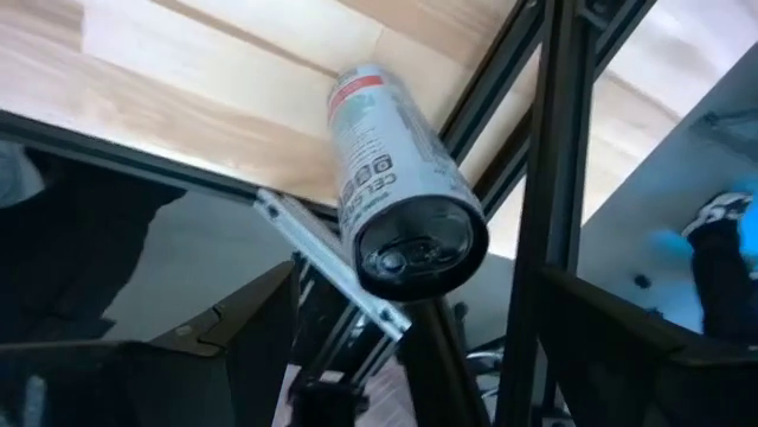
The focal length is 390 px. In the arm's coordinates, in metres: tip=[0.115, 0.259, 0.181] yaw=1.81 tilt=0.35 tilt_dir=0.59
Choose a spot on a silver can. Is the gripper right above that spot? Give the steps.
Silver can: pixel (397, 191)
Going straight down, the gripper lands at: (406, 220)
Gap right in the picture ≈ -0.002 m
Gap up in the picture ≈ 0.008 m
Picture right, in the arm's axes = (cos(yaw), sin(yaw)) = (cos(1.81), sin(1.81)) = (-0.237, 0.972)
Picture up, in the arm's axes = (-sin(yaw), cos(yaw)) = (-0.972, -0.237)
Move = gap right · picture right + gap up · picture up = -0.002 · (-0.237, 0.972) + 0.008 · (-0.972, -0.237) = (-0.007, -0.004) m
Target = tip + move = (0.115, 0.259) + (-0.007, -0.004) = (0.108, 0.255) m
Distance to move = √((-0.007)² + (-0.004)²) = 0.008 m
Lined up (within 0.02 m)? 0.008 < 0.02, so yes
